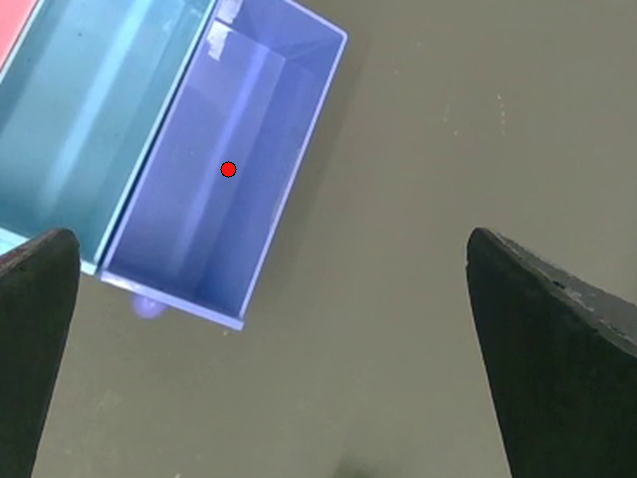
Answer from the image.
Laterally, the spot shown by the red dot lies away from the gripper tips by 0.032 meters to the left.
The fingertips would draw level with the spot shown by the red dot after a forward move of 0.174 meters.
